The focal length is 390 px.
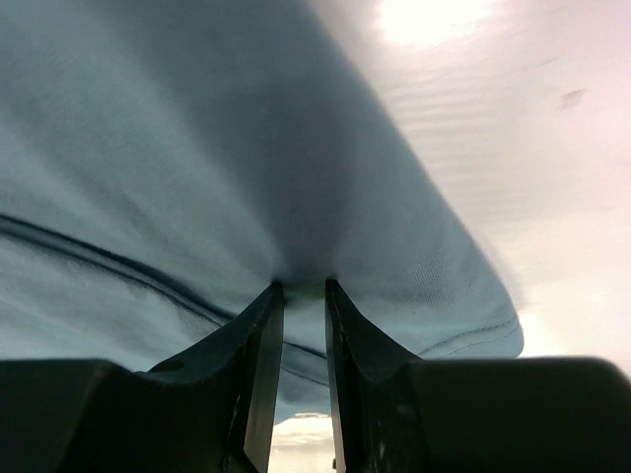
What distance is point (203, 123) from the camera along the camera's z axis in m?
0.10

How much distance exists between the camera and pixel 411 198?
0.11 m

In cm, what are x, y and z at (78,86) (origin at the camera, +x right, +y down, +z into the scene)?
(-5.5, -3.5, 8.8)

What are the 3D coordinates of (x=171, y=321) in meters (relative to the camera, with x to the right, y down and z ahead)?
(-0.060, 0.034, 0.159)

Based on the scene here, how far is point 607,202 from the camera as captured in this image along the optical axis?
0.378ft

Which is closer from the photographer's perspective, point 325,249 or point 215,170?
point 215,170

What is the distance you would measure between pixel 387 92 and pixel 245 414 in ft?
0.25

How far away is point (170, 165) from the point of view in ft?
0.35

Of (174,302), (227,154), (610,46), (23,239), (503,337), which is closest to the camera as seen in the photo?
(610,46)

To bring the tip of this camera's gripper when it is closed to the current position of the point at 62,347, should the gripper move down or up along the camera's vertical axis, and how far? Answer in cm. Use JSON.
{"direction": "down", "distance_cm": 3.2}

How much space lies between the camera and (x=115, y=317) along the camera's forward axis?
0.16 m

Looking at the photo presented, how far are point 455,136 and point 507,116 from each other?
12mm

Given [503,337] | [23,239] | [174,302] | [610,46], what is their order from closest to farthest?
1. [610,46]
2. [23,239]
3. [174,302]
4. [503,337]

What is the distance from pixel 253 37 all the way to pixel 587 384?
0.264 feet

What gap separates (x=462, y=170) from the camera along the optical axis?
0.10 m

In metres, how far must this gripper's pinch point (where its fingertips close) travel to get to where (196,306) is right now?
0.04

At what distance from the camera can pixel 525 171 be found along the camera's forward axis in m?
0.10

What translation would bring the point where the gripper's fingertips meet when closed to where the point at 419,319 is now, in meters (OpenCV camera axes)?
(0.049, 0.015, 0.018)

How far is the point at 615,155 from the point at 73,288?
178 mm

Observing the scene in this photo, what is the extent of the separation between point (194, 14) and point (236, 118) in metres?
0.02

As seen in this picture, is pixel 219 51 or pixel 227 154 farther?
pixel 227 154

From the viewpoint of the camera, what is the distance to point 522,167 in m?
0.10

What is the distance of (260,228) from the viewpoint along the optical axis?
0.405ft

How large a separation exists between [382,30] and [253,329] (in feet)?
0.24

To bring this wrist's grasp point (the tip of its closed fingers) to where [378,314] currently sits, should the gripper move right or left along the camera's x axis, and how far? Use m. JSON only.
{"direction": "right", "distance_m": 0.031}

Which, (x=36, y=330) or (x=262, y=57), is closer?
(x=262, y=57)

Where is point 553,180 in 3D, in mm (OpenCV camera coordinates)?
(66, -16, 108)
